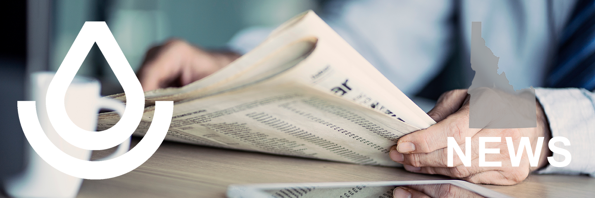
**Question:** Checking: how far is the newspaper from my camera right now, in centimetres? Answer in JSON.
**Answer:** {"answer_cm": 37.1}

